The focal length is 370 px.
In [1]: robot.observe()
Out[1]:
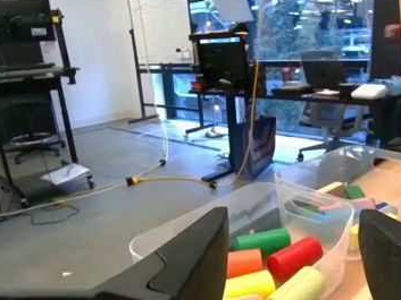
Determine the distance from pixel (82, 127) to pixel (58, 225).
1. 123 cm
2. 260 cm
2
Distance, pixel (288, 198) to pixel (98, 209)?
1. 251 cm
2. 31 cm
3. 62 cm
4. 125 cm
1
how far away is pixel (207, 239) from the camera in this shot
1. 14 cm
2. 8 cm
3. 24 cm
2
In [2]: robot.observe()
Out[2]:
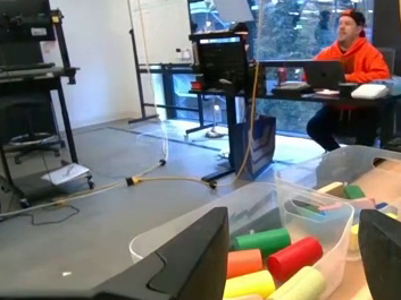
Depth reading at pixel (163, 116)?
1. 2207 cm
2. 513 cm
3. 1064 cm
2
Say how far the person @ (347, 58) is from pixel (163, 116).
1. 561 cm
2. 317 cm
2
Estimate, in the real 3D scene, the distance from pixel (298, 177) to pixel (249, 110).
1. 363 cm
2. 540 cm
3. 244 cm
3
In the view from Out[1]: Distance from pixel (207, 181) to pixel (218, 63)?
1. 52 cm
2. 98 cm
2
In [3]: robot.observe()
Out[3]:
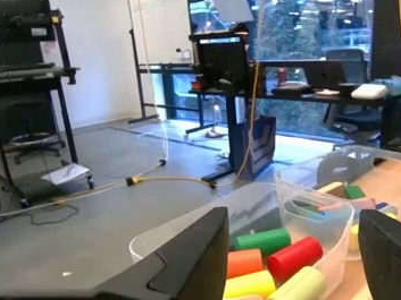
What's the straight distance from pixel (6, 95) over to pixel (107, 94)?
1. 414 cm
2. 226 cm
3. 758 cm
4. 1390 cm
2
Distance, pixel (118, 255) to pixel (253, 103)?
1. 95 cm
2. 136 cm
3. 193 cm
2
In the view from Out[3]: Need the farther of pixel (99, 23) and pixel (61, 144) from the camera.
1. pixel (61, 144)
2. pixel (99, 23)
2
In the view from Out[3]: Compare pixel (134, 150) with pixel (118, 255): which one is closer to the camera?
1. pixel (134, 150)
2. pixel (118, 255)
2
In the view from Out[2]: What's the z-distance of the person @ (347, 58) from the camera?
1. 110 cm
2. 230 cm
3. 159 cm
2
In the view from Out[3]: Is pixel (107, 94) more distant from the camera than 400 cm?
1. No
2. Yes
2
